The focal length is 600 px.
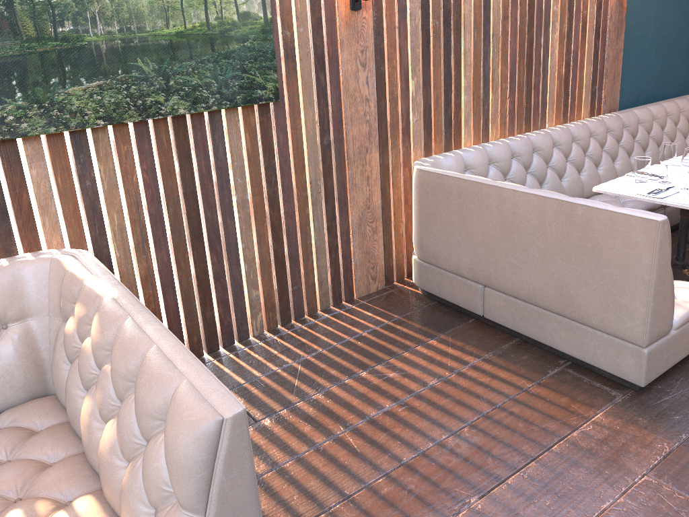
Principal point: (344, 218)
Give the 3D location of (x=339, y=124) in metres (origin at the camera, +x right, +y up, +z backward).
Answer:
(-0.03, 0.56, -3.55)

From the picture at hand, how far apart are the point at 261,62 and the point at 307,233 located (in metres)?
1.05

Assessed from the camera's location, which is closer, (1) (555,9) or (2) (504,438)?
(2) (504,438)

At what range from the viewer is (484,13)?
4.06 m

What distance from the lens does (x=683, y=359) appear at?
119 inches

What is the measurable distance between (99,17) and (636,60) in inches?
185

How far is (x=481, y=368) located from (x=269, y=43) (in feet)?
6.57

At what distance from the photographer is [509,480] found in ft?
7.57

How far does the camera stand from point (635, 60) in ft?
17.7

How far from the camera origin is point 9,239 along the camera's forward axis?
2632 millimetres

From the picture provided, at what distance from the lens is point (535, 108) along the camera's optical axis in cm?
461

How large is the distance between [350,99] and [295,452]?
6.55ft

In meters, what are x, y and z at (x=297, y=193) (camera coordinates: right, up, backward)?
(-0.27, 0.14, -3.48)

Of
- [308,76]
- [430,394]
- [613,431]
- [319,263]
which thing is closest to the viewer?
[613,431]

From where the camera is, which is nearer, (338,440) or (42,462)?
(42,462)

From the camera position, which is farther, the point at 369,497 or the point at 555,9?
the point at 555,9

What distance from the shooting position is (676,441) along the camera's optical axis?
2.45 meters

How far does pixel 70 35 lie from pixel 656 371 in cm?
302

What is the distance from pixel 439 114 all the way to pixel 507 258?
1.25 metres

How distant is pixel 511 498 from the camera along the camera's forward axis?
2.22 meters

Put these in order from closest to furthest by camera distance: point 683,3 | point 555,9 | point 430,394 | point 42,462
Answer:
point 42,462 → point 430,394 → point 555,9 → point 683,3

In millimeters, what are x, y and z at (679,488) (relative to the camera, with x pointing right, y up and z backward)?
(1245, -1004, -2215)

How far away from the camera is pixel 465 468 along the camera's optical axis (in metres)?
2.38
